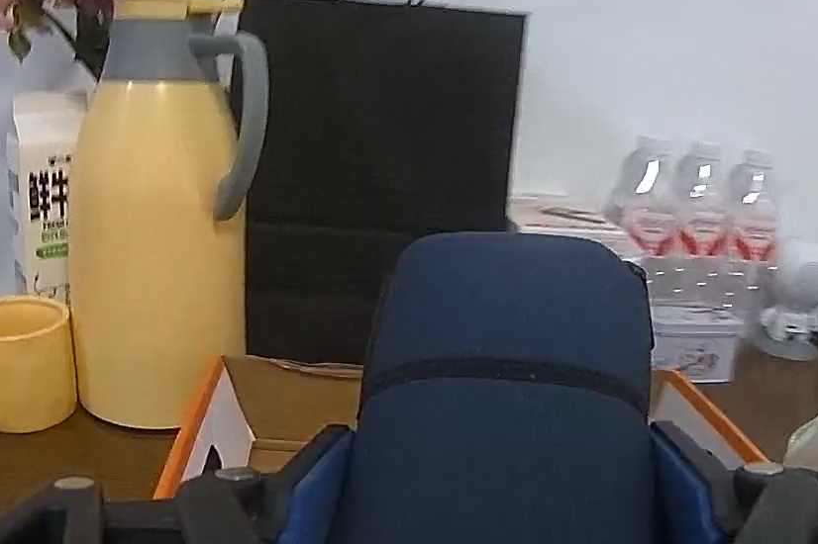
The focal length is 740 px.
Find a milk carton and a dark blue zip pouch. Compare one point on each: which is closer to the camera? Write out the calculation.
Milk carton: pixel (47, 199), depth ≈ 52.2 cm
Dark blue zip pouch: pixel (507, 416), depth ≈ 13.1 cm
Depths: 13.1 < 52.2
Closer: dark blue zip pouch
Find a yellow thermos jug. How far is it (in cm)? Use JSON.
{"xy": [160, 228], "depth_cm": 46.9}
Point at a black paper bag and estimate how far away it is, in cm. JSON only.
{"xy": [388, 179], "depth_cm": 64.0}
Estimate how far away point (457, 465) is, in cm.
12.4
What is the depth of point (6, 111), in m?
0.655
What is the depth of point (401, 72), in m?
0.622
